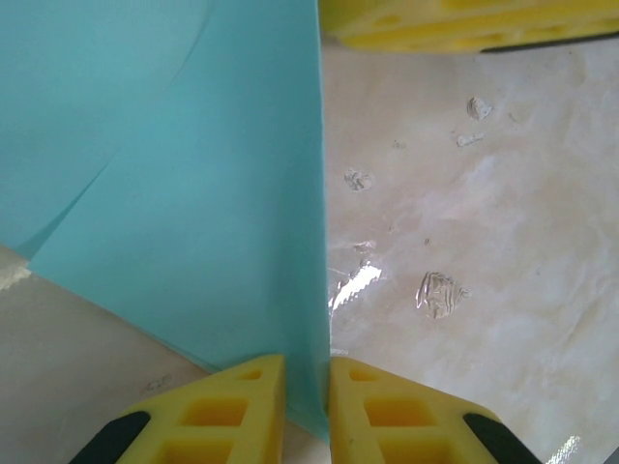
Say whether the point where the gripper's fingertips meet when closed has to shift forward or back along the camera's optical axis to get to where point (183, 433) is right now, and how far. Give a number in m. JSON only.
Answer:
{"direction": "back", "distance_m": 0.036}

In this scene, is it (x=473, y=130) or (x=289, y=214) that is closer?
(x=289, y=214)

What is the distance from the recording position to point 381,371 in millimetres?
81

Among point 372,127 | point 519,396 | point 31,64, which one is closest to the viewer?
point 31,64

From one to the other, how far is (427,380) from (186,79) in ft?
0.341

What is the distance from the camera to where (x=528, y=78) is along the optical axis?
121 mm

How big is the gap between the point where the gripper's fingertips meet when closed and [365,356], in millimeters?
19

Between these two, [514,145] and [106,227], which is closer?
[106,227]

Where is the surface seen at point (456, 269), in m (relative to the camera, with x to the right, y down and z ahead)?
(0.046, 0.010, 0.114)

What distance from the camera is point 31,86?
0.073 metres

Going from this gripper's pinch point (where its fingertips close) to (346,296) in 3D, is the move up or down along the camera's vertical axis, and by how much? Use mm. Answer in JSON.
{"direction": "up", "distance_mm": 18}

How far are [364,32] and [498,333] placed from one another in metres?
0.100

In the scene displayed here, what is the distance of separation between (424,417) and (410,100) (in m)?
0.080

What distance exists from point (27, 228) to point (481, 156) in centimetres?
11.8

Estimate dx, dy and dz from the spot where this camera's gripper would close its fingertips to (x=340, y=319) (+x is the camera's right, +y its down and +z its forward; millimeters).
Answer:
(9, -12, 7)

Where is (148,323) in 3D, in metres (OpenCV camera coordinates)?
(-0.034, 0.019, 0.084)

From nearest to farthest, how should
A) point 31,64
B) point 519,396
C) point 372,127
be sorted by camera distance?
point 31,64 < point 372,127 < point 519,396

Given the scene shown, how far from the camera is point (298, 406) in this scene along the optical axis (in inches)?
3.83

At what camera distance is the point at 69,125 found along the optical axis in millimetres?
76

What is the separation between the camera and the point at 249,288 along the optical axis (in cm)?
9.1

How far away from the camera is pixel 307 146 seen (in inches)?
3.66

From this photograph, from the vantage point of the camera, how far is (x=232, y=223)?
0.089m

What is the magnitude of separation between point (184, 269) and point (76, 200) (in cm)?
2.6

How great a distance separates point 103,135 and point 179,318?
42mm

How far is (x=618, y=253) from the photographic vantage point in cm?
14.3

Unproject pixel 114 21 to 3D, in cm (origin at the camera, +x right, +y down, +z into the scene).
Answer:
(-3.9, -4.4, 7.8)
